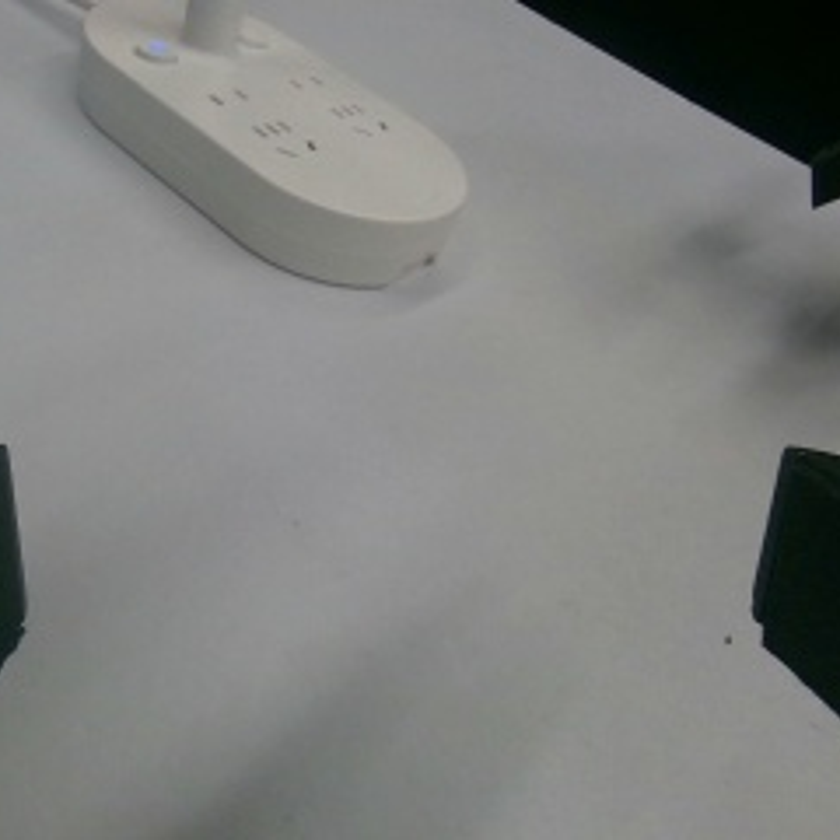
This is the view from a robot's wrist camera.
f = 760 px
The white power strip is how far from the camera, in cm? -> approximately 26.8 cm
